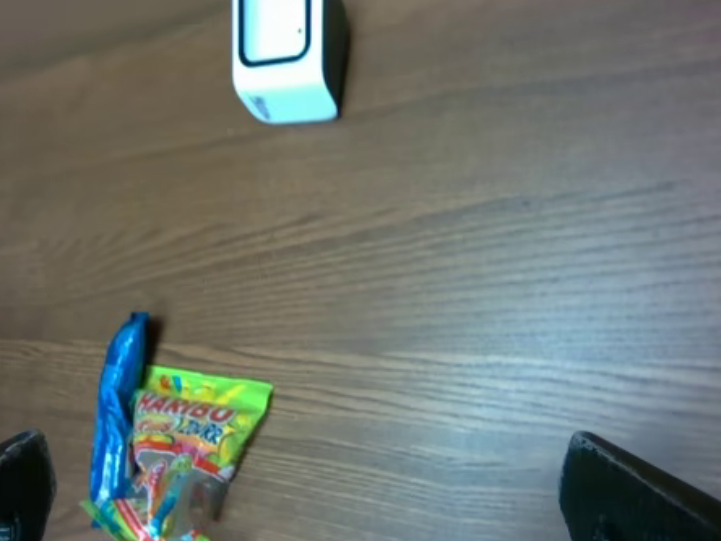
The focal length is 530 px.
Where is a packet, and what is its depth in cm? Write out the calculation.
Pixel: (198, 410)
Edges: (130, 439), (227, 481)
Span in the image = √((227 − 130)² + (481 − 439)²) = 106 px
True span ≈ 8.8 cm
Distance = focal length × true span / span in the image = 530 × 8.8 / 106 = 44.0 cm
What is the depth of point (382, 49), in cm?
48.5
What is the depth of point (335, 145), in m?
0.48
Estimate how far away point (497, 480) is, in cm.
35.7
